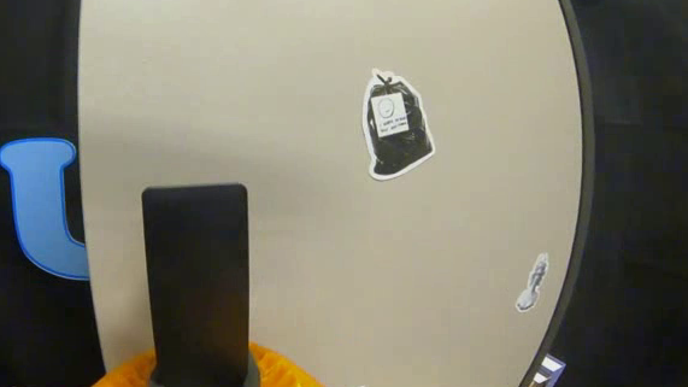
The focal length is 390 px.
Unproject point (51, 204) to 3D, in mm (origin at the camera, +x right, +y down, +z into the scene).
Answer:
(-505, 28, 554)

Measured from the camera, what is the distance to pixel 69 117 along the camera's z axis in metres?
0.585

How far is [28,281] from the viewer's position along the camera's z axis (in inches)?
22.21

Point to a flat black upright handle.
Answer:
[195,271]

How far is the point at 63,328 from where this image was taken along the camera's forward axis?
59.1cm

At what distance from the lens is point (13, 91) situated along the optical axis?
0.533 meters

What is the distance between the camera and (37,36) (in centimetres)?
53.8

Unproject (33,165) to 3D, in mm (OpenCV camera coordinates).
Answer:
(-540, -54, 538)

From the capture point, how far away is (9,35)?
511 mm

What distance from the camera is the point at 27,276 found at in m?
0.563

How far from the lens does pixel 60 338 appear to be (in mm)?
590
